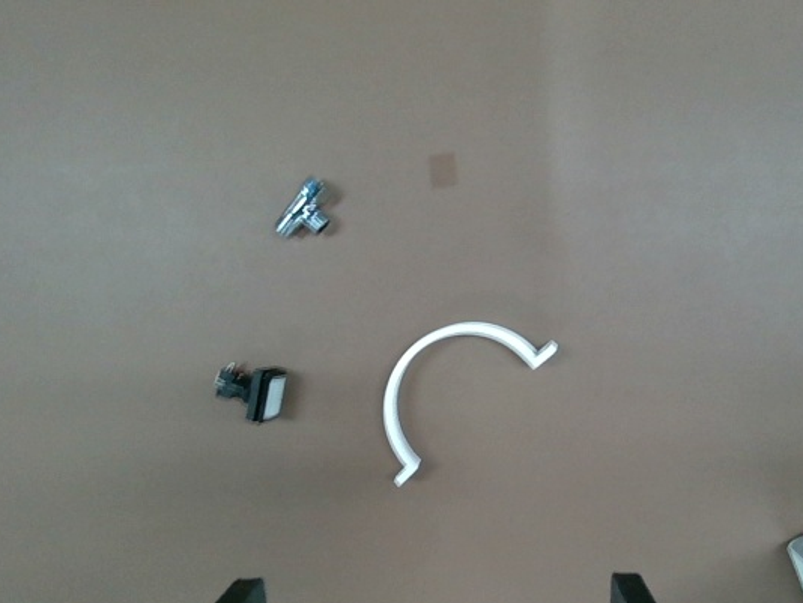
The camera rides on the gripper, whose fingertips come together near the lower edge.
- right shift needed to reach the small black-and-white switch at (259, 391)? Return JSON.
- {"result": false}
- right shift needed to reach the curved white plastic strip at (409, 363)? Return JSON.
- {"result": false}
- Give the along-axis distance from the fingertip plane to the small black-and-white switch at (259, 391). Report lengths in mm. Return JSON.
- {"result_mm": 375}
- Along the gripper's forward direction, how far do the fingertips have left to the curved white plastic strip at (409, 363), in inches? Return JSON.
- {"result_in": 15.8}
